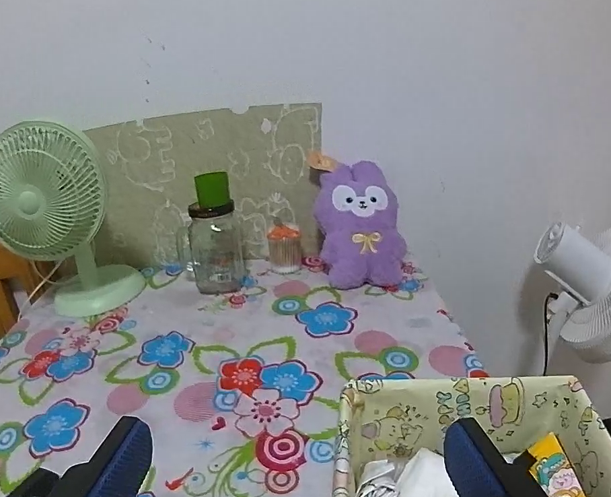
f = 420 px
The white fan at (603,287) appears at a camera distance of 611 millimeters.
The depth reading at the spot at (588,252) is 617 millimeters.
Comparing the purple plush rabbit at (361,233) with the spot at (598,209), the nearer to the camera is the purple plush rabbit at (361,233).
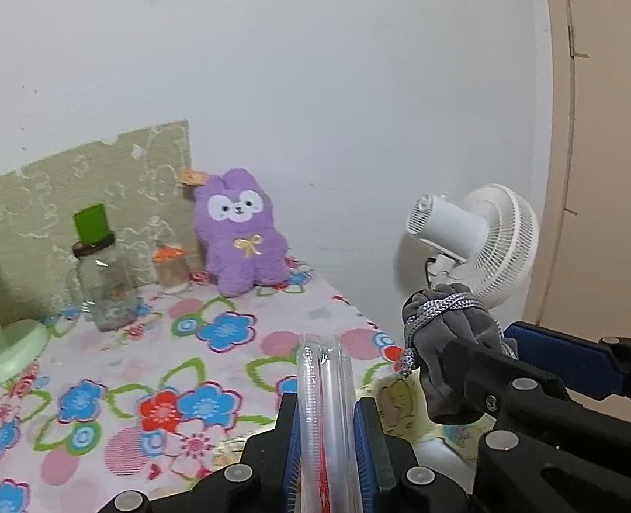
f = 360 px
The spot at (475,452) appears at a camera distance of 231 millimeters.
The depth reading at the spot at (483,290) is 654 millimeters.
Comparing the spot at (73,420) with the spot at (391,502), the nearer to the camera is the spot at (391,502).
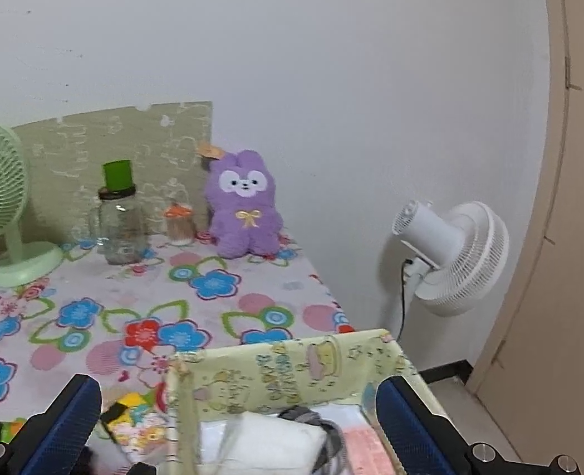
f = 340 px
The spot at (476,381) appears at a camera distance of 1214 millimeters.
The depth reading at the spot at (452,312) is 703 millimeters.
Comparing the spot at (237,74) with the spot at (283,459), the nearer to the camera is the spot at (283,459).
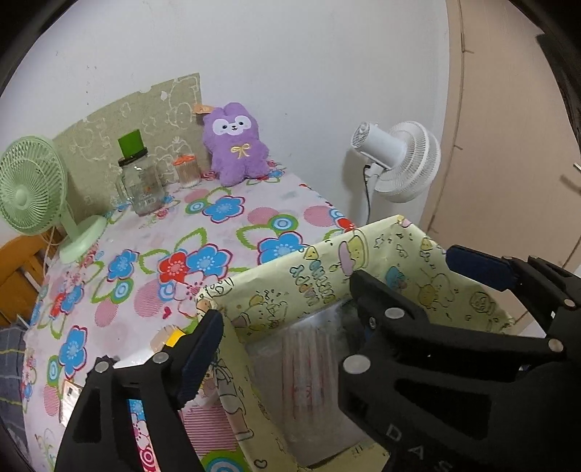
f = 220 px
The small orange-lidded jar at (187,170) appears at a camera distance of 455 millimeters.
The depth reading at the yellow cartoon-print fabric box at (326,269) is 183 millimeters.
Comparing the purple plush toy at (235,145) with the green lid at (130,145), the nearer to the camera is the green lid.
